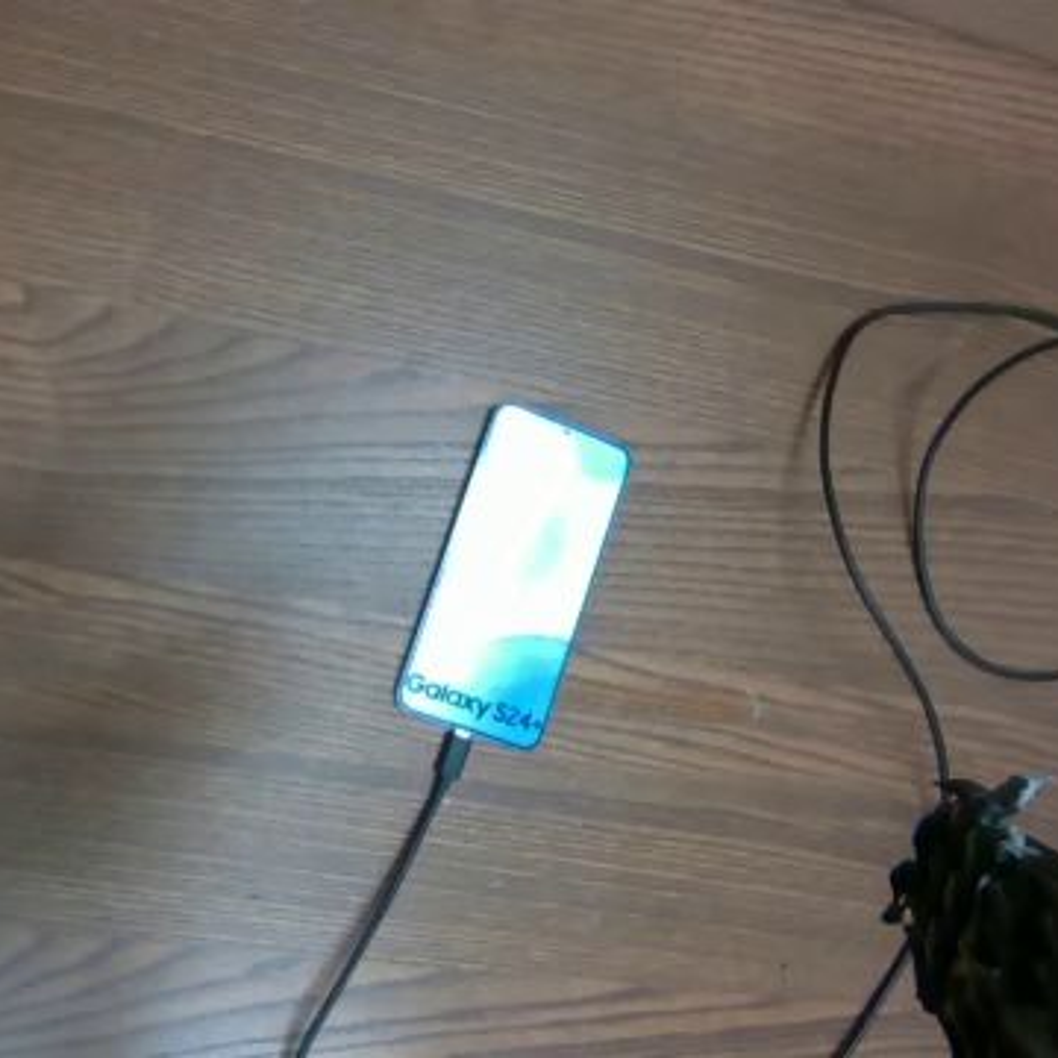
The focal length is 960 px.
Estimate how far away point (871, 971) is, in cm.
50.2
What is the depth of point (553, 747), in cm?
47.3
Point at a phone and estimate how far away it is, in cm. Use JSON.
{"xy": [533, 518], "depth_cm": 46.7}
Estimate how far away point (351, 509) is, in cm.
45.8
